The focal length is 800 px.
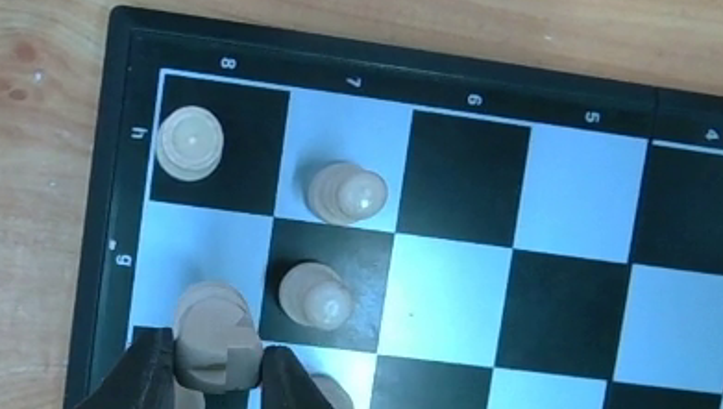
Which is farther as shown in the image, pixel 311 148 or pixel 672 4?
pixel 672 4

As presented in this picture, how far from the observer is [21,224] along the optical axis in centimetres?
20.2

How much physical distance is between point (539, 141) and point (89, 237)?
0.117 meters

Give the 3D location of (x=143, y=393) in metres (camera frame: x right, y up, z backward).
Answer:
(-0.030, -0.026, -0.106)

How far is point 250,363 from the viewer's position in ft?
0.449

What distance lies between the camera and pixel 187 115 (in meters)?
0.166

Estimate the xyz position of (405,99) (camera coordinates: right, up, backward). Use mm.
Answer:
(10, 26, -209)

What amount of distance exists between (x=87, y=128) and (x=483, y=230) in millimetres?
107

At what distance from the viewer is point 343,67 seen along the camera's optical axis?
20.5cm

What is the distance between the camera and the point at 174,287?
0.642 ft

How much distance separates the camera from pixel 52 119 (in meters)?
0.203

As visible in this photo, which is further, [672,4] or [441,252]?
[672,4]

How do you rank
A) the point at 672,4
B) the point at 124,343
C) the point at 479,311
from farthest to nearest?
the point at 672,4 > the point at 479,311 > the point at 124,343

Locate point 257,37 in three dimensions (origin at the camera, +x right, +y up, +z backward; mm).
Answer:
(-26, 41, -200)

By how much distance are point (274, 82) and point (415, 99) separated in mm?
36

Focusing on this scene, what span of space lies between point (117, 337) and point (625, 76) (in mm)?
157

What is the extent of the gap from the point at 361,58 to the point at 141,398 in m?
0.124

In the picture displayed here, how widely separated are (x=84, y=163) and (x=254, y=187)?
0.047 meters

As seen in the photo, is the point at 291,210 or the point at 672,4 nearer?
the point at 291,210

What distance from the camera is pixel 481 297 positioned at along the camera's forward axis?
215 millimetres

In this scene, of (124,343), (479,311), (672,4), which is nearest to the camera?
(124,343)

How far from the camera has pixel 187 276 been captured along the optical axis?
7.74 inches

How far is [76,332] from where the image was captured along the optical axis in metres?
0.192
